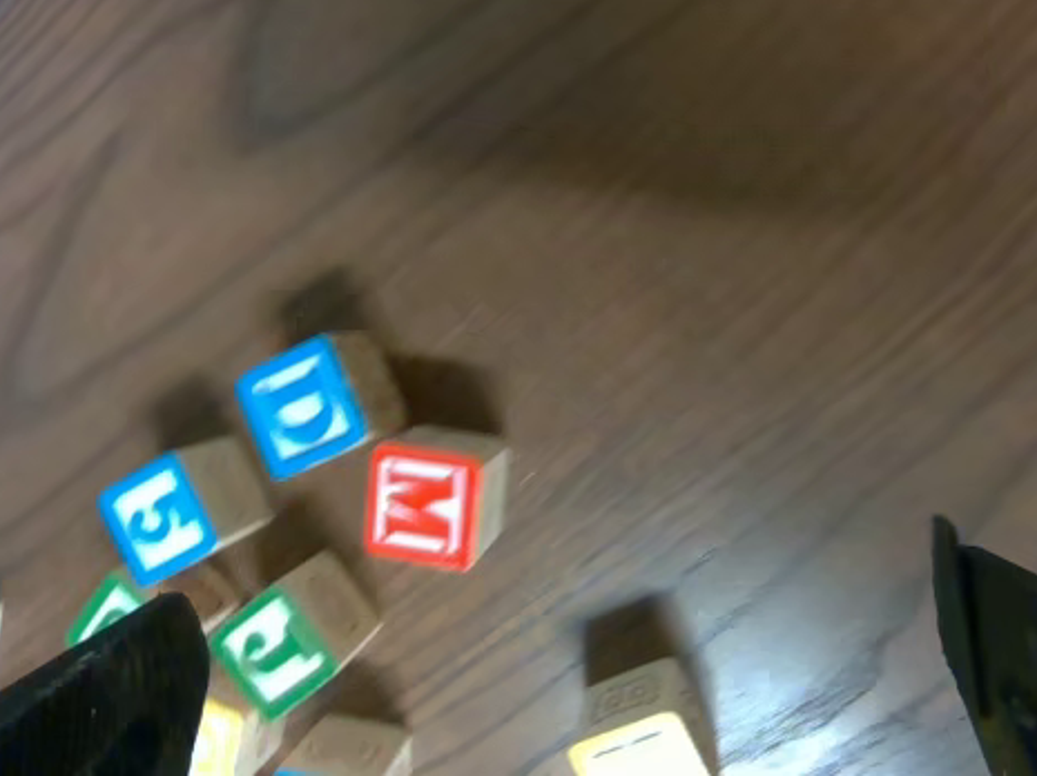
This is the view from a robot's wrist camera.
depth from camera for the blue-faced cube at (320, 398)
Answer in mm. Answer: That's 192 mm.
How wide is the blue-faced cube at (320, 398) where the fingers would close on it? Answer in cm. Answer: Somewhere near 4.0 cm.
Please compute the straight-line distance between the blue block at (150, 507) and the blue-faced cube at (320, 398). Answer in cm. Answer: It comes to 6.2 cm.
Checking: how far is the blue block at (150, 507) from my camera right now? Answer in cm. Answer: Maybe 20.4 cm.
